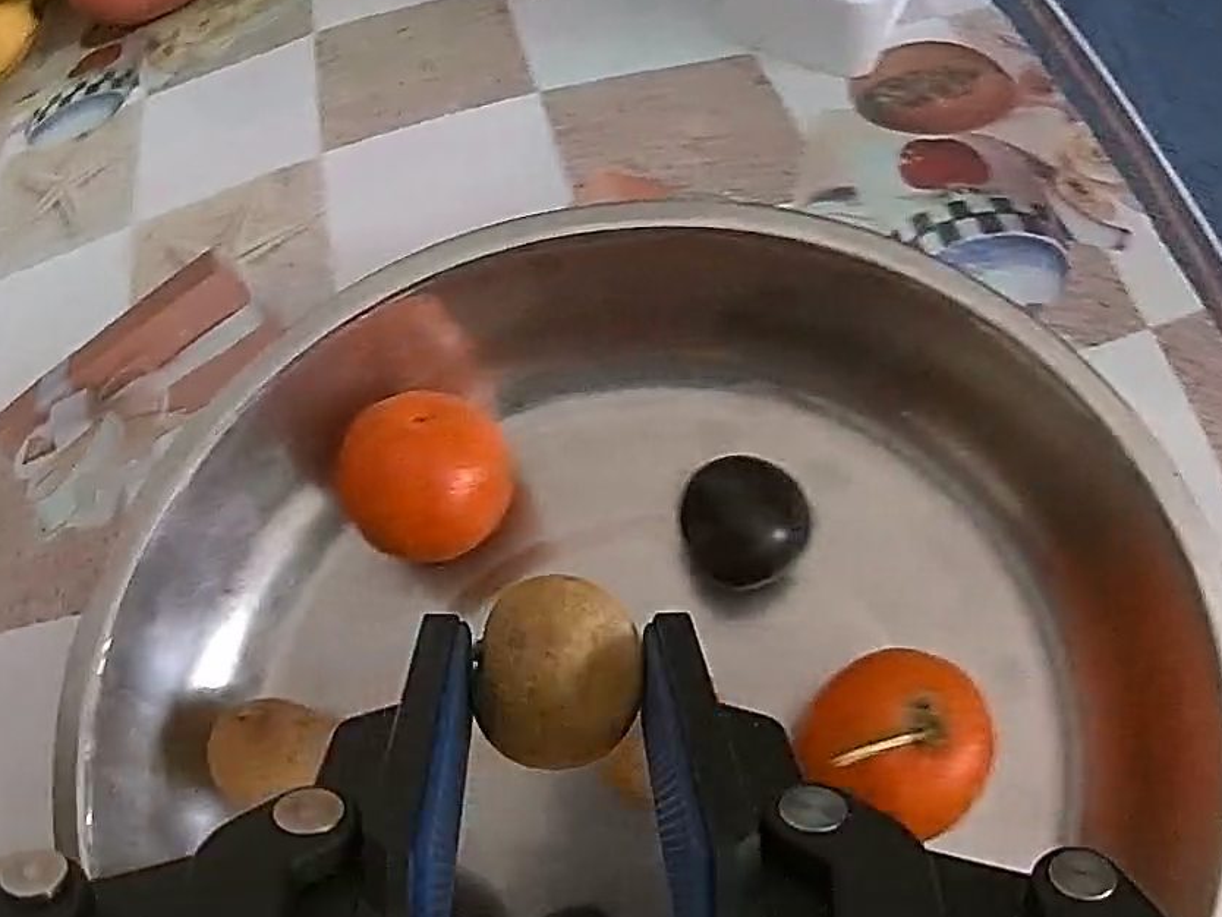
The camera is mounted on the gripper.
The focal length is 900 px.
In the real world, how wide is the orange near 422,478, in millimetres? No need to be exact. Tell me briefly.

The true width of the orange near 422,478 is 36 mm.

Next, the distance between the steel bowl near 1001,517 and the orange near 422,478. (in millimetres) No need to be exact. Answer in a sentence.

From the steel bowl near 1001,517 to the orange near 422,478 it is 121 mm.

Need depth of the steel bowl near 1001,517 from the camera. (in millimetres) No need to be exact. Answer in a sentence.

As far as I can tell, the steel bowl near 1001,517 is 171 mm from the camera.

